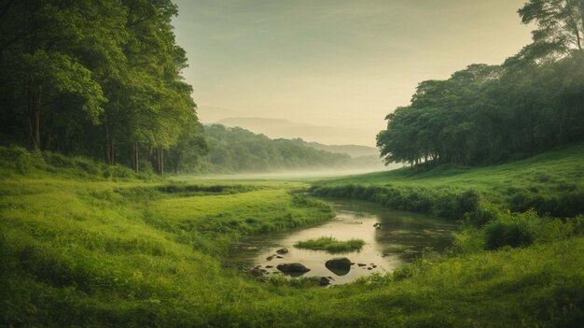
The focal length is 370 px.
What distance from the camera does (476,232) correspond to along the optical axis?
27703 mm

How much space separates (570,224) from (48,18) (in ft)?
131

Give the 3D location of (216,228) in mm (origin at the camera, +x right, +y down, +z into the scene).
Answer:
(-6296, 5397, 30859)

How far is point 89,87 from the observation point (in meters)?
33.4

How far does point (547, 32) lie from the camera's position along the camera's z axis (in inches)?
2329

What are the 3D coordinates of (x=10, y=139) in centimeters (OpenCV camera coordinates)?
(-3164, -273, 4141)

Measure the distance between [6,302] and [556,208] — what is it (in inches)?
1330

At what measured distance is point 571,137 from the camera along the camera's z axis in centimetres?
5778

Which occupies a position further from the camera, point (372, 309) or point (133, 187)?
point (133, 187)

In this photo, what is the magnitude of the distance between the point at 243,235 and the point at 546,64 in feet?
189

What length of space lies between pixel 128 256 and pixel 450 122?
67183 millimetres

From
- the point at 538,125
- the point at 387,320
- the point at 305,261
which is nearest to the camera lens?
the point at 387,320

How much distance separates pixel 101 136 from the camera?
193 ft

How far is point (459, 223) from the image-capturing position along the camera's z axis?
36.2 m

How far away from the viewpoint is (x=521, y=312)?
10.2 m

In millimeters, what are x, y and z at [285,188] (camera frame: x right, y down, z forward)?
(-1461, 5066, 76875)

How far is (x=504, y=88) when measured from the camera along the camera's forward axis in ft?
209

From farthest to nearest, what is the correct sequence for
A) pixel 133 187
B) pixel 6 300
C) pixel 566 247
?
pixel 133 187, pixel 566 247, pixel 6 300

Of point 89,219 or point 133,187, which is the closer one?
point 89,219

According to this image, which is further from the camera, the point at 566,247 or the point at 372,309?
the point at 566,247

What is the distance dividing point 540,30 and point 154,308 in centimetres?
7098

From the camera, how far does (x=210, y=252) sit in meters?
23.6

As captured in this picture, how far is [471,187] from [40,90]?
47.6 m
